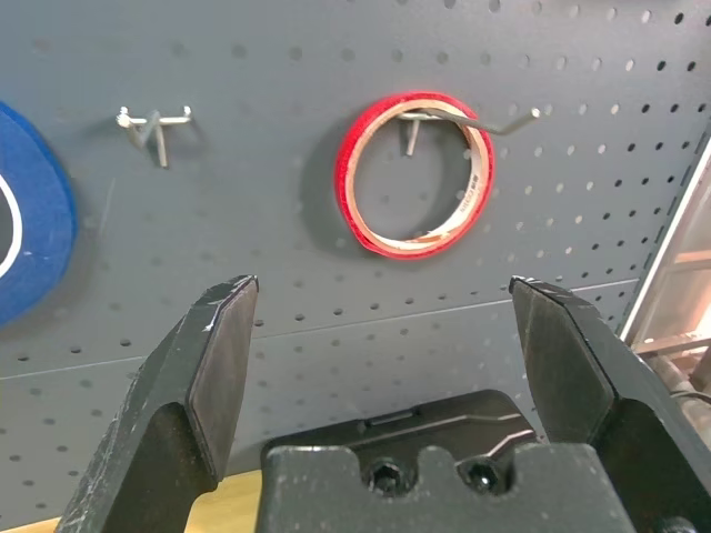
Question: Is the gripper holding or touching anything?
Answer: No, the gripper's jaws are open and nothing is between them.

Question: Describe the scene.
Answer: A black two-fingered gripper faces a grey pegboard with rows of small holes. A red roll of tape hangs on a metal hook, with an empty hook to its left and part of a blue roll at the left edge. A yellowish surface shows at the bottom left, and a pale frame is at the right edge.

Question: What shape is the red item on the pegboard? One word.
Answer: Ring

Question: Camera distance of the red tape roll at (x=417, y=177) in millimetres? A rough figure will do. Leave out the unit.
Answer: 246

